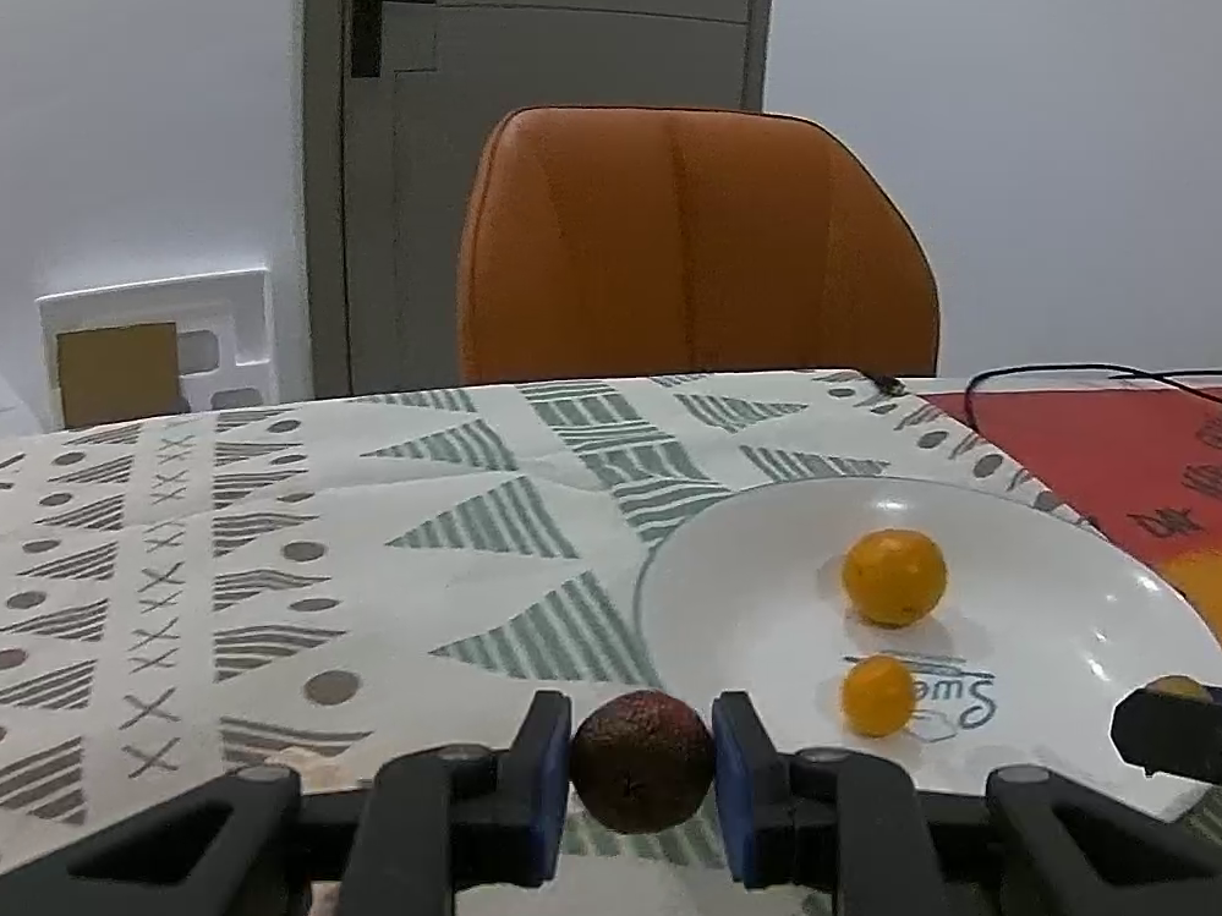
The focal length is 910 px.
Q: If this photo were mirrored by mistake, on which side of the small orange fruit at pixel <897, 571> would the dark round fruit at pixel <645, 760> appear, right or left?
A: right
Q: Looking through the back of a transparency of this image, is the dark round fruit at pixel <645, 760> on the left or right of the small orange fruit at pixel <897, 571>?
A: right
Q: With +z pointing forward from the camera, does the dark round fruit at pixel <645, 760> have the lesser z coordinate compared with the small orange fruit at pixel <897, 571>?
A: yes
